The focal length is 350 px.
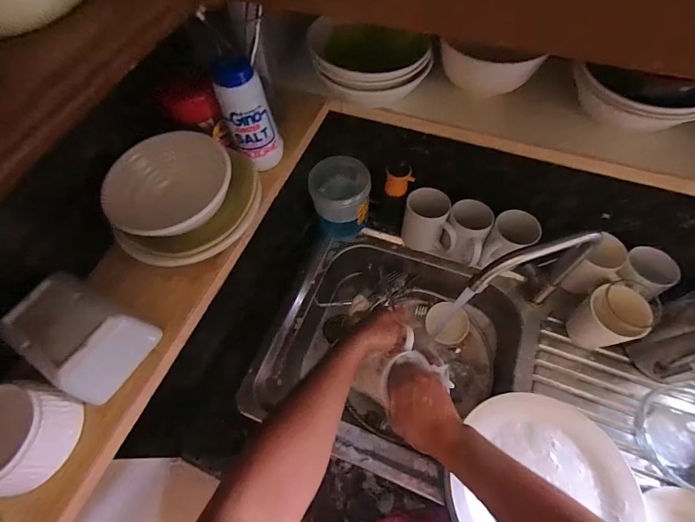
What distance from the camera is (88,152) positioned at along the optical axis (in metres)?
0.270

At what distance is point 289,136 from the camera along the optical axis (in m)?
0.367

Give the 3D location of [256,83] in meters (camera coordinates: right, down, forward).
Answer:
(-0.075, -0.146, 0.287)

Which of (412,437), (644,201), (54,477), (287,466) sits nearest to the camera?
(54,477)

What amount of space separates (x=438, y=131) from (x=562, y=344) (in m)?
0.456

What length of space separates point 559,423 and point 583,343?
15.9 centimetres

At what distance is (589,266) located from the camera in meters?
0.576

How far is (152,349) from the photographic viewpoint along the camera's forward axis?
26.8cm

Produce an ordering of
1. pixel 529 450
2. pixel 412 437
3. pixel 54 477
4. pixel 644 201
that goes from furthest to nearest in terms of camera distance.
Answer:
1. pixel 644 201
2. pixel 529 450
3. pixel 412 437
4. pixel 54 477

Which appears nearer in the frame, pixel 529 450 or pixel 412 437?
pixel 412 437

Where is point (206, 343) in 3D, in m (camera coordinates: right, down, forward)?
(-0.225, 0.131, 0.557)

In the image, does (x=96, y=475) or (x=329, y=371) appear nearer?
(x=96, y=475)

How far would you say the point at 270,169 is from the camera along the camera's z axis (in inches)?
13.56

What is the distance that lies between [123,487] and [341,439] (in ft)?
1.001

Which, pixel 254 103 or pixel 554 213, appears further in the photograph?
pixel 554 213

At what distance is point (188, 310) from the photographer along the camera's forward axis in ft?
0.932

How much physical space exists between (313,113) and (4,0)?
275 mm

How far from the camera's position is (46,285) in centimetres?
25.1

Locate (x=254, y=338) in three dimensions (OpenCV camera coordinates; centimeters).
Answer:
(-16.3, 13.4, 60.7)

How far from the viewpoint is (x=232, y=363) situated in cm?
57.8

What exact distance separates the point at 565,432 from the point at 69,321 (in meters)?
0.612

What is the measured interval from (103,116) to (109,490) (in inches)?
18.34

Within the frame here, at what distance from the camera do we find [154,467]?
0.527m
